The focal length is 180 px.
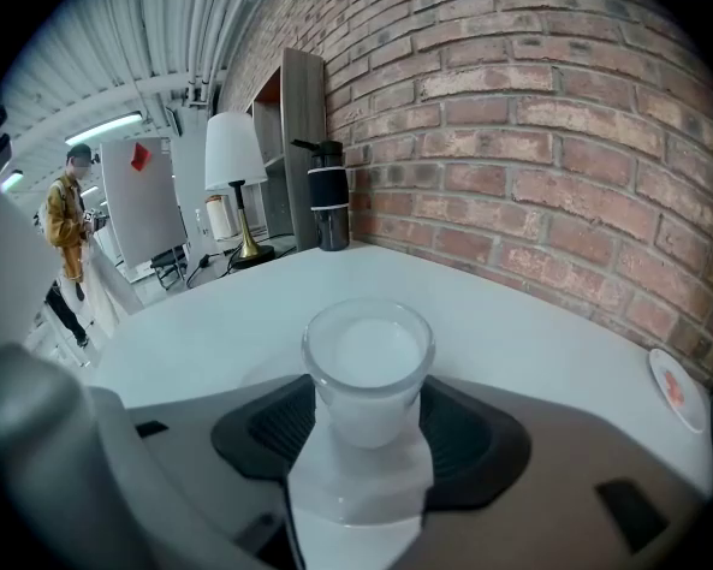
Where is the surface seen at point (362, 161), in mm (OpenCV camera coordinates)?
(13, -308, 405)

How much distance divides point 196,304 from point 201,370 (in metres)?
0.164

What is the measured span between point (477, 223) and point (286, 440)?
36.3 cm

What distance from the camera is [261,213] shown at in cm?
108.8

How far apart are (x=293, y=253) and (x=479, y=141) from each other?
50.6 cm

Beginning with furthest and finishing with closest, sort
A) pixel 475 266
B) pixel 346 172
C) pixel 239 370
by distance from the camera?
pixel 346 172, pixel 475 266, pixel 239 370

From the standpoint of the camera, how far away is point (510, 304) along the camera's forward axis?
22.3 cm

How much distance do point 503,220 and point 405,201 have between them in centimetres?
19.7

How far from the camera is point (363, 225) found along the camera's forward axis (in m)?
0.483

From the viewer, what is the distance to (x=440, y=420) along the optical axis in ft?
0.207

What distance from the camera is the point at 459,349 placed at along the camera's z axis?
16.9 cm

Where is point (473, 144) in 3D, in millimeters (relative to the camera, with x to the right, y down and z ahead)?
(188, -231, 223)

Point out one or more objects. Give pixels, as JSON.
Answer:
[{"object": "cup", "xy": [367, 361]}]

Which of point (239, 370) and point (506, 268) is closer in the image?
point (239, 370)

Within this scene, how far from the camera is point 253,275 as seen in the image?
1.128 ft

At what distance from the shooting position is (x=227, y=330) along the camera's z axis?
207 mm

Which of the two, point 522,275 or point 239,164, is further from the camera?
point 239,164

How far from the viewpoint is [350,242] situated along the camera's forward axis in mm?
506
